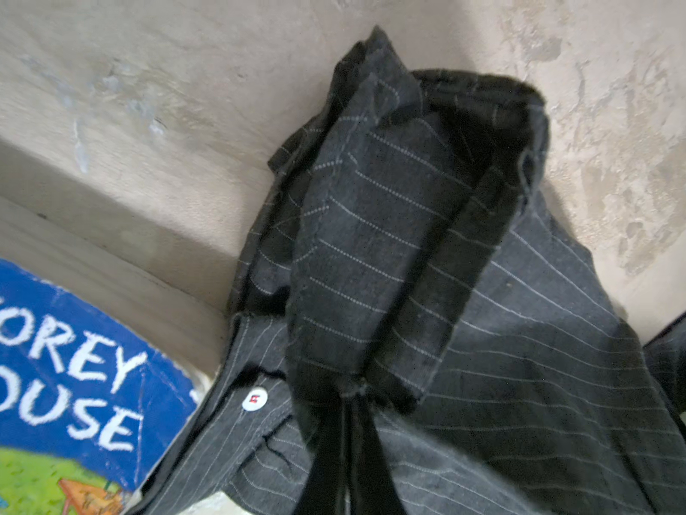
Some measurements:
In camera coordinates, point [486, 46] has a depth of 129 mm.
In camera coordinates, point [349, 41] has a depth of 114 mm.
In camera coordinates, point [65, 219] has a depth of 111 mm.
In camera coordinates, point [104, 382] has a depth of 99 mm.
